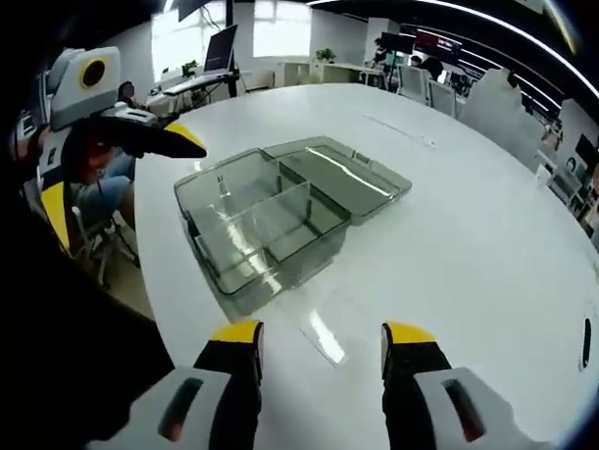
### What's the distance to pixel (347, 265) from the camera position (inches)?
Roughly 7.3 inches.

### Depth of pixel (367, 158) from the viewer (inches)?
Roughly 10.5 inches.

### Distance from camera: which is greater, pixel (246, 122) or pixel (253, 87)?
Pixel (253, 87).

